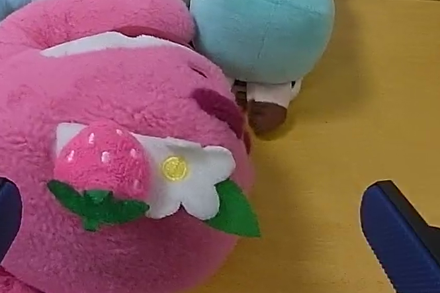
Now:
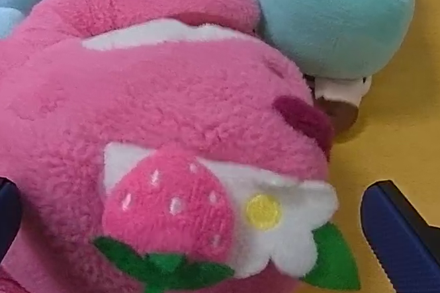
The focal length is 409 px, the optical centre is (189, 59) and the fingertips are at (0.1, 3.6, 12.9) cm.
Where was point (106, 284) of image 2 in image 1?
[60, 241]
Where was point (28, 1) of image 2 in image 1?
out of view
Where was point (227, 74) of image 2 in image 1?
[154, 72]
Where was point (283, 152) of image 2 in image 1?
[198, 131]
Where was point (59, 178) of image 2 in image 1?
[22, 152]
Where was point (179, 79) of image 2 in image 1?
[115, 76]
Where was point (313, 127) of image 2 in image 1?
[224, 112]
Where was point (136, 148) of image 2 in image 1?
[80, 125]
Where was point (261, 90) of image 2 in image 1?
[182, 84]
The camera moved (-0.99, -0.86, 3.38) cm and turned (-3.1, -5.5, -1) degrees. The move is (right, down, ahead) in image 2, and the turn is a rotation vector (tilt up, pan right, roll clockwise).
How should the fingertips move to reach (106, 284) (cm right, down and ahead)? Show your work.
In image 1: (60, 241)
Lens distortion: large, but it mostly cancels out here
Without the rotation = (60, 241) rotated by (3.1, 5.5, 1) degrees = (102, 209)
Shift in y = 209 - 284 = -75 px
Pixels from centre = 209 - 59 = 150 px
Depth = (focal length × move down - pixels from centre × move ahead) / shift = (409 × (-0.86) - 150 × 3.38) / (-75) = (-351.74 - 507) / (-75) = -858.74 / (-75) = 11.4 cm
Right of the camera ≈ -2.7 cm
Down from the camera ≈ 7.1 cm
From the fingertips = (right, down, depth) - fingertips = (-2.7, 7.1, 11.4) - (0.1, 3.6, 12.9) = (-2.8, 3.5, -1.5) cm
Would closing now pinch that exact spot? no
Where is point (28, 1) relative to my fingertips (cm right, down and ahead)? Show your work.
In image 1: out of view, so can't triangulate
Estimated depth ≈ 29.5 cm
Right of the camera ≈ -12.4 cm
Down from the camera ≈ -4.5 cm
From the fingertips = (right, down, depth) - fingertips = (-12.4, -4.5, 29.5) - (0.1, 3.6, 12.9) = (-12.5, -8.1, 16.6) cm
Would closing now pinch that exact spot? no
